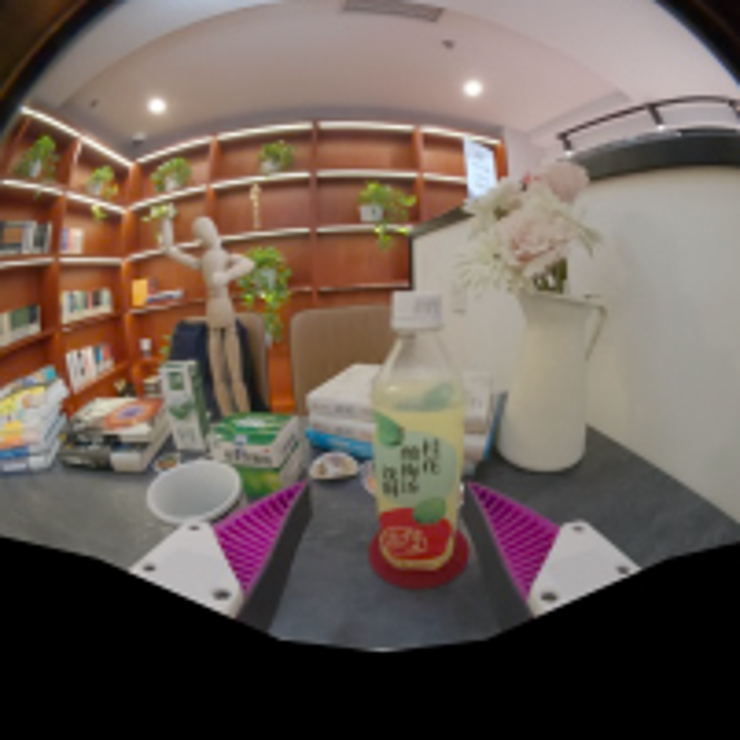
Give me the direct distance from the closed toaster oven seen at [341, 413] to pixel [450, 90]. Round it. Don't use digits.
not in frame
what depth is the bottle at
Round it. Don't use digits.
seventeen centimetres
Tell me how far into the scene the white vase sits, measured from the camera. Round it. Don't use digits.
thirty-one centimetres
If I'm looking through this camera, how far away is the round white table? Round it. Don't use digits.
not in view
